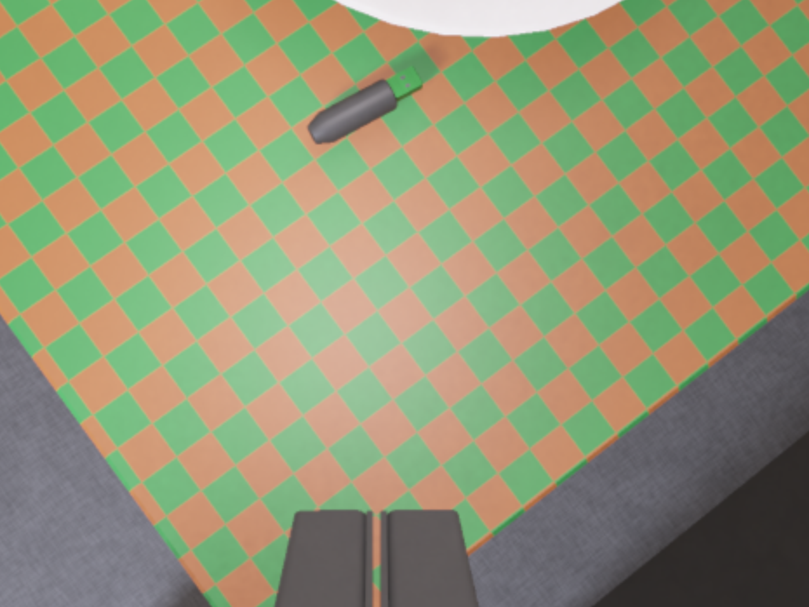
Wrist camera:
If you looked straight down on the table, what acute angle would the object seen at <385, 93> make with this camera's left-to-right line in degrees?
about 30 degrees
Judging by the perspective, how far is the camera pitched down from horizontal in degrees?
about 81 degrees
